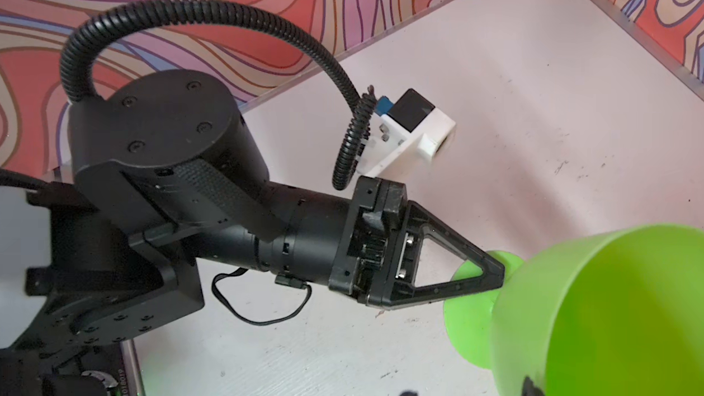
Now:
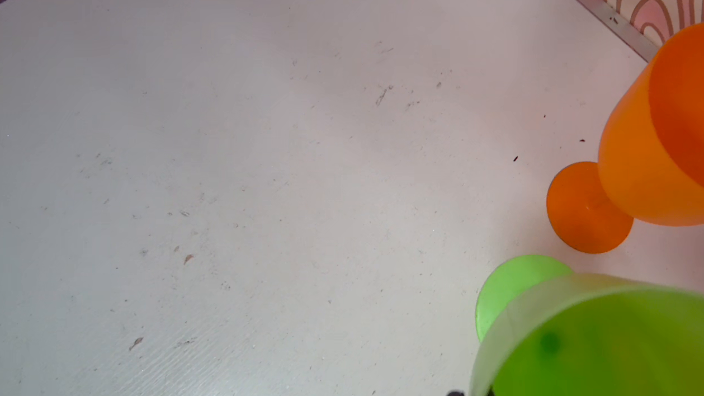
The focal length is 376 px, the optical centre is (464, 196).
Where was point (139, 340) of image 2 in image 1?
[383, 313]
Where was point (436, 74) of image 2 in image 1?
[602, 157]
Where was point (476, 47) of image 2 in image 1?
[633, 140]
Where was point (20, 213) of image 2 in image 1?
hidden
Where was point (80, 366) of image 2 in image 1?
[343, 323]
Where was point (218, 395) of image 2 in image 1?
[434, 365]
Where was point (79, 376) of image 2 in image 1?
[342, 330]
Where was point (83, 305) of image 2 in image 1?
hidden
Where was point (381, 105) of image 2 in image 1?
[559, 175]
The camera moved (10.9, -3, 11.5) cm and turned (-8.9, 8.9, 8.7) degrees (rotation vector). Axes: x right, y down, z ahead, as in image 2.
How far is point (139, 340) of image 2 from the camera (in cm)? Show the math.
In image 1: (383, 313)
Lens distortion: small, but non-square pixels can throw off triangulation
Depth by eye: about 28.0 cm
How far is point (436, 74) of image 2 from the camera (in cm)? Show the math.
In image 1: (602, 157)
Lens distortion: small, but non-square pixels can throw off triangulation
Depth by eye: about 35.0 cm
